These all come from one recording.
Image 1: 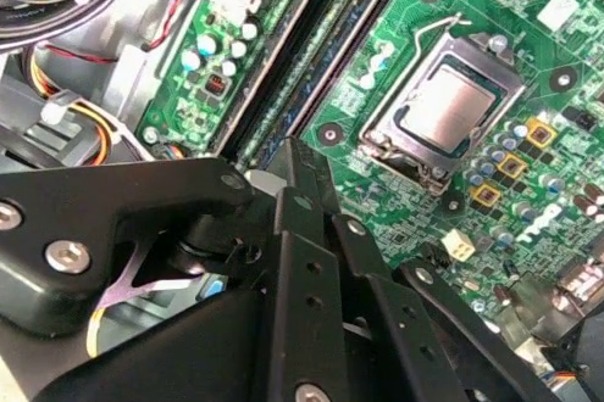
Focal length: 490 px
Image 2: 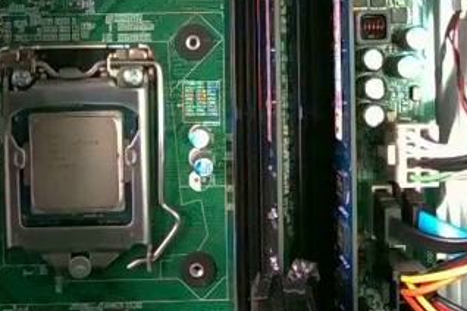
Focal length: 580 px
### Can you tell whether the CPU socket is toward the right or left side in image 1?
right

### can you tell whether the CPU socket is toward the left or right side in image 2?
left

